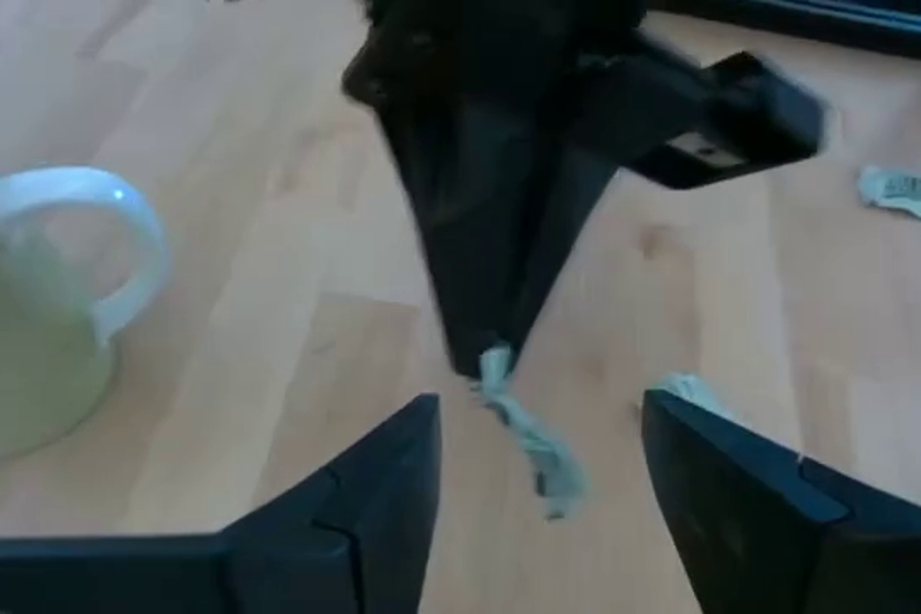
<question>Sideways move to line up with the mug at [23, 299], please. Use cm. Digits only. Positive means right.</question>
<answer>-15.6</answer>
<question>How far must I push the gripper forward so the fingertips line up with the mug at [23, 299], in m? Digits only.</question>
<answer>0.065</answer>
